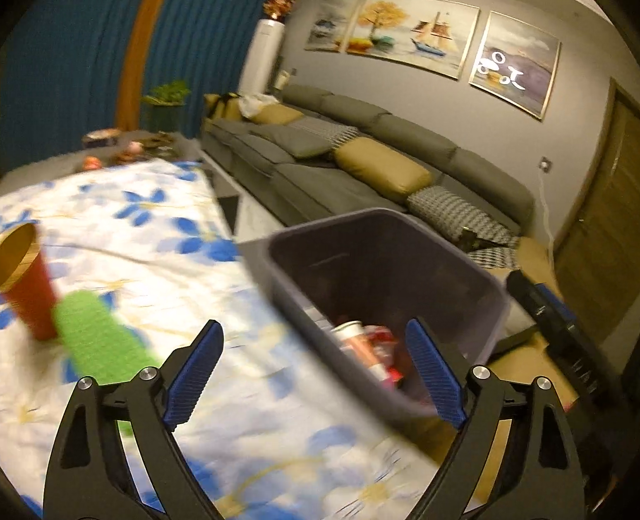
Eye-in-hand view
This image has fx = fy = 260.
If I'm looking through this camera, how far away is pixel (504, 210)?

1243 mm, roughly.

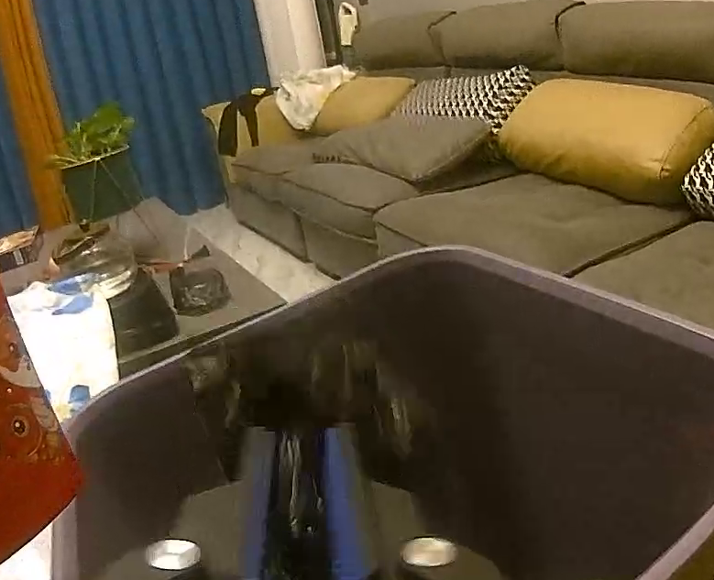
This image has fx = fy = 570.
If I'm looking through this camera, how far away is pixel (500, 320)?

276 mm, roughly.

